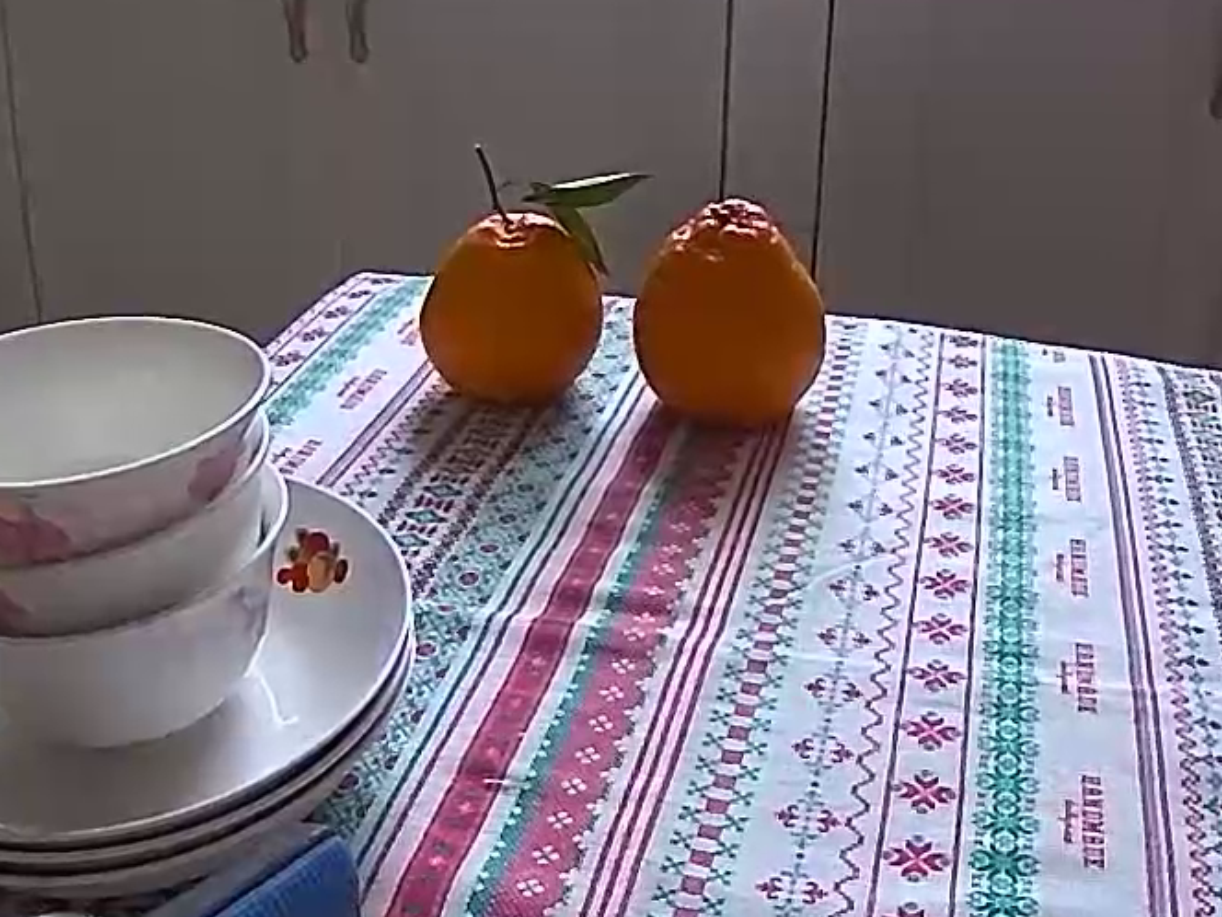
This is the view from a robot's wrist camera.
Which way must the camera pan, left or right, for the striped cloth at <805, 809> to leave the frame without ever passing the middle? left
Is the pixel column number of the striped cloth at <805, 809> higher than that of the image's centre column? yes
